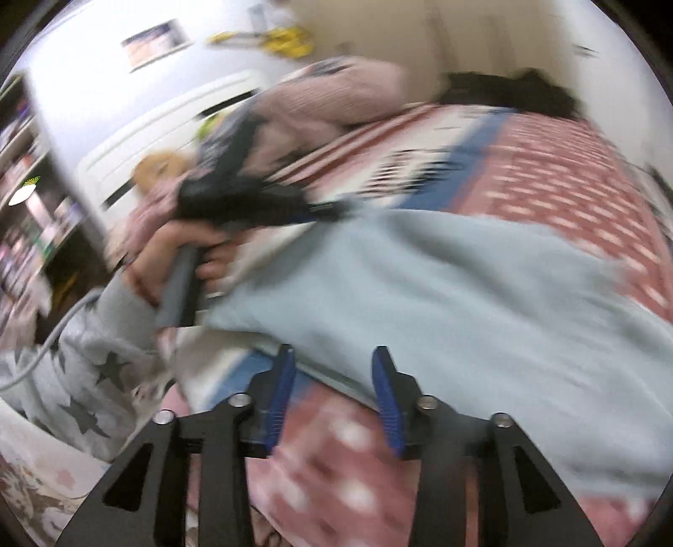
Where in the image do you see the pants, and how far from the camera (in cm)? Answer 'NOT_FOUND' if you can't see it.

<442, 295>, 17 centimeters

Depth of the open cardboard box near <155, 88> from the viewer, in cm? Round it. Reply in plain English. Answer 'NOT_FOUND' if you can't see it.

NOT_FOUND

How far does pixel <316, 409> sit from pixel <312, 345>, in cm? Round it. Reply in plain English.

It comes to 5 centimeters.

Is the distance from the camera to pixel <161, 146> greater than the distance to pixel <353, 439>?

Yes.

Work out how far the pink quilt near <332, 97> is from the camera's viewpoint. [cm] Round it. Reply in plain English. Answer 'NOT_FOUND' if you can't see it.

Depth: 72 centimeters.

